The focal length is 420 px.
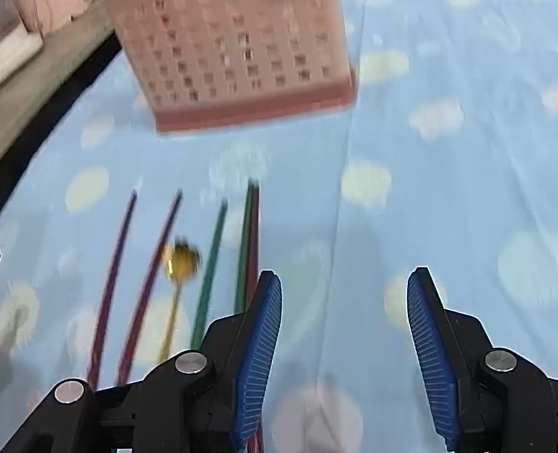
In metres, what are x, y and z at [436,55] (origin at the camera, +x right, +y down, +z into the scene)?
(0.141, -0.155, 0.337)

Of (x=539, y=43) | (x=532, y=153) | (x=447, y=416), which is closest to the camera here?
(x=447, y=416)

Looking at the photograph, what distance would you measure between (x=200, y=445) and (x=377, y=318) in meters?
0.157

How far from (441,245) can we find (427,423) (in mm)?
101

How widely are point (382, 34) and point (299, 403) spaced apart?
1.150 feet

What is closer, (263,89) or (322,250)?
(322,250)

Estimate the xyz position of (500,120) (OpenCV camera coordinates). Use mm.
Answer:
(159, -75, 265)

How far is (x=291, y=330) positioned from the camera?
225mm

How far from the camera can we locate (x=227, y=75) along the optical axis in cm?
31.6

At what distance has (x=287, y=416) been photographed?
19.7 centimetres

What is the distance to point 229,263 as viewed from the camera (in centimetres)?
26.4

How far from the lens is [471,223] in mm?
226

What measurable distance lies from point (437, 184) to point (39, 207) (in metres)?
0.361

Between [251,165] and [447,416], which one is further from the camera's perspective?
[251,165]

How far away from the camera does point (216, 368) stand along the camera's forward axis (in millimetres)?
83

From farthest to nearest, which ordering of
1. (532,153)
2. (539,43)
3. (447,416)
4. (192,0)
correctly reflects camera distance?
1. (539,43)
2. (192,0)
3. (532,153)
4. (447,416)

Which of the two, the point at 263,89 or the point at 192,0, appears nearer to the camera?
the point at 192,0

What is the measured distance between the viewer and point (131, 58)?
316mm

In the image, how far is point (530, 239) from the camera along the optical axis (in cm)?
20.7

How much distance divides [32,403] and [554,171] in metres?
0.391

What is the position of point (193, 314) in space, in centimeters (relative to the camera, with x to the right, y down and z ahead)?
(-5.3, 5.4, 25.0)

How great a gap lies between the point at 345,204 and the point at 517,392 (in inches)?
8.08

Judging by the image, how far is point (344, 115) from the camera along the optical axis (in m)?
0.317
